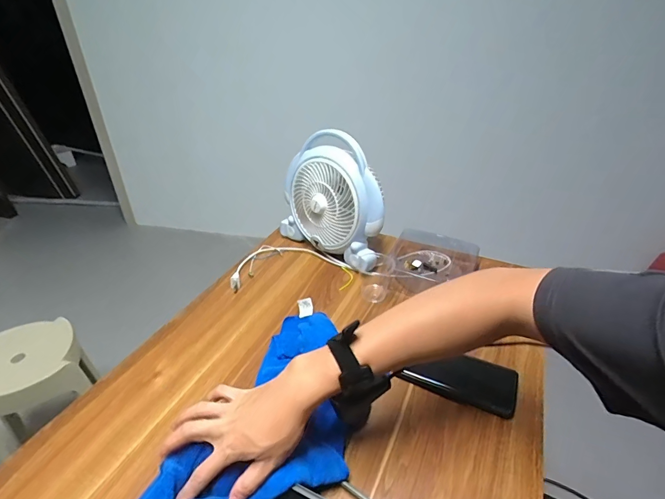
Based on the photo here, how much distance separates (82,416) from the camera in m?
0.523

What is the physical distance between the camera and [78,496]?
1.432 feet

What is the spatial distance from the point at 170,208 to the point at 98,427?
196.7 cm

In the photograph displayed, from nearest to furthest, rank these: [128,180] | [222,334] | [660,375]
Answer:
[660,375] → [222,334] → [128,180]

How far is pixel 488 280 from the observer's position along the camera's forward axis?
41.5 centimetres

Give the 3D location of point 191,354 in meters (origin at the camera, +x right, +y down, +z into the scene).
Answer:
(-0.228, 0.169, 0.612)

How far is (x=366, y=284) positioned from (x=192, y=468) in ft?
1.423

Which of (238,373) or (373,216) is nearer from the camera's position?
(238,373)

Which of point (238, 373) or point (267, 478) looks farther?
point (238, 373)

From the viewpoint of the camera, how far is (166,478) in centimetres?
39.8

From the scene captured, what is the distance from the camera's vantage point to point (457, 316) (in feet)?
1.299

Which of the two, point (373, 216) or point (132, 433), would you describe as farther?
point (373, 216)

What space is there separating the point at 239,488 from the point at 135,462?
16.6 cm

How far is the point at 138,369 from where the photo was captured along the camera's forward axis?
0.584 m

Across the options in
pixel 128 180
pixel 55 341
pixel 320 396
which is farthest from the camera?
pixel 128 180

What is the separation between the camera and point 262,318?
68.6 cm

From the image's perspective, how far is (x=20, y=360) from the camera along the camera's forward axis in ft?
3.156

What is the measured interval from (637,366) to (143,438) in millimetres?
542

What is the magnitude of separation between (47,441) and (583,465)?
75.3cm

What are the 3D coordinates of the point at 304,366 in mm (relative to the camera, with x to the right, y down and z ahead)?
(-30, 125, 407)

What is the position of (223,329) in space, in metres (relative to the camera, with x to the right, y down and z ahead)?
(-0.193, 0.140, 0.667)

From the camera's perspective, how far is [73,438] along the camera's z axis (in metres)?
0.494

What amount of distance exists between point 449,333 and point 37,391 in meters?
1.020
